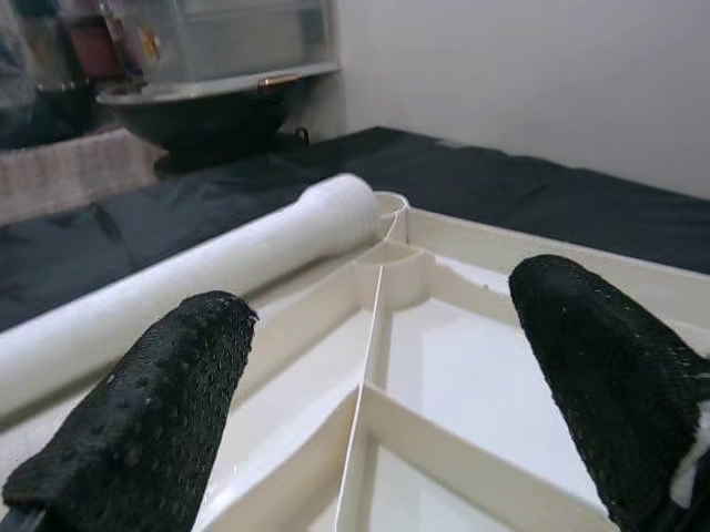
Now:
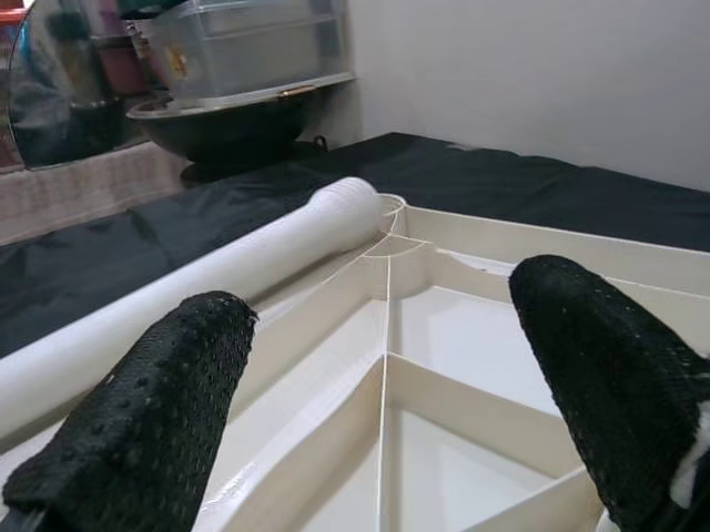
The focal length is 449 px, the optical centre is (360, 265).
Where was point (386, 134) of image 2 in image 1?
[371, 128]
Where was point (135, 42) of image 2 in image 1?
[109, 22]
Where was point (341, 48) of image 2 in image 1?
[325, 36]
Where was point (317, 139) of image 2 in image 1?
[299, 131]
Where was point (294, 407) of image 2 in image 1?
[265, 436]
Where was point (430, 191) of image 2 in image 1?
[417, 190]
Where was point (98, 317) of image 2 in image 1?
[42, 332]
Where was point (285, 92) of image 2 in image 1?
[266, 80]
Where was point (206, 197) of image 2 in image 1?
[180, 191]
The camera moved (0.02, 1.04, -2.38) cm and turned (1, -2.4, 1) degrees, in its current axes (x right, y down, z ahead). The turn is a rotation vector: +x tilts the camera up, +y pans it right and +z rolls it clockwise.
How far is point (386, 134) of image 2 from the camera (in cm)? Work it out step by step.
Match in image 1: (371, 128)
Lens distortion: small
Without the rotation = (371, 128) rotated by (-1, 2.4, -1) degrees = (387, 136)
Parallax in y = 136 - 134 = 2 px, too small to triangulate
Estimated depth ≈ 74.4 cm
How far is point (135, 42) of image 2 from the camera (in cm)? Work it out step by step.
Match in image 1: (109, 22)
Lens distortion: small
Without the rotation = (109, 22) rotated by (-1, 2.4, -1) degrees = (131, 41)
Parallax in x = 131 - 135 = -4 px, too small to triangulate
Estimated depth ≈ 92.4 cm
